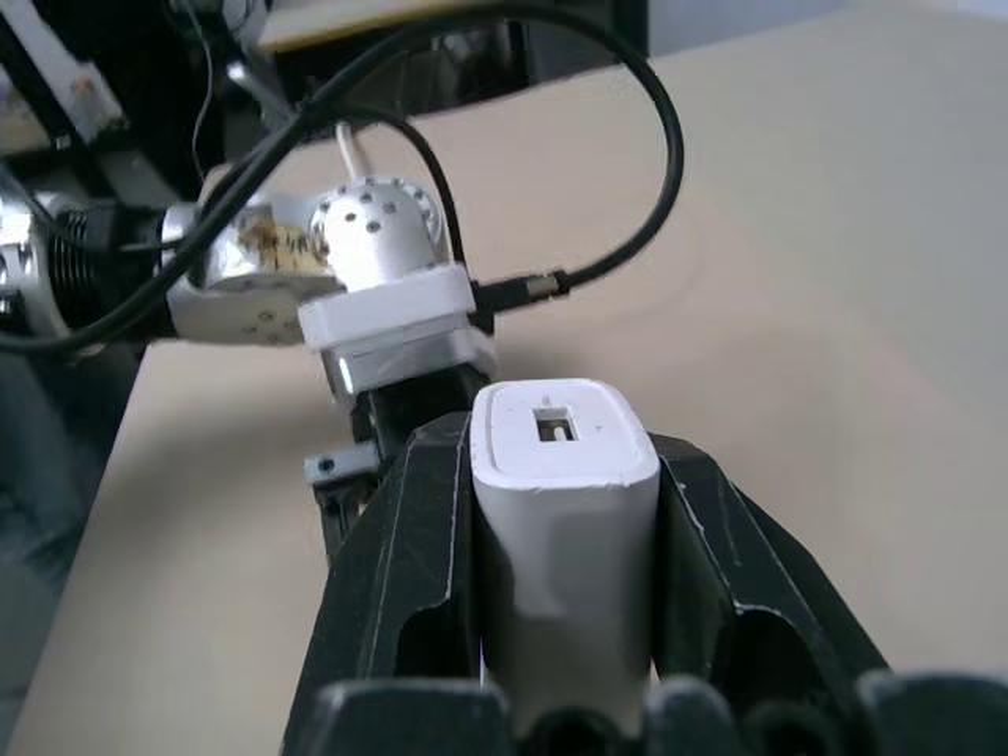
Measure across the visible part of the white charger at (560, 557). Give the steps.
Real span ≈ 1.9 cm
Edges: (481, 557), (651, 557)
Span in pixels = 651 − 481 = 170 px
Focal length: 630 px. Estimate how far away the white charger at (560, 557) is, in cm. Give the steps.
Distance = focal length × real span ÷ span in pixels = 630 × 1.9 ÷ 170 = 7.0 cm
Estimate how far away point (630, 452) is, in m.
0.072
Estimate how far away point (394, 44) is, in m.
0.176
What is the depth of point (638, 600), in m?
0.072
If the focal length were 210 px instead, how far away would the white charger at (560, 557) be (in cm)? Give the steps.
Distance = focal length × real span ÷ span in pixels = 210 × 1.9 ÷ 170 = 2.3 cm
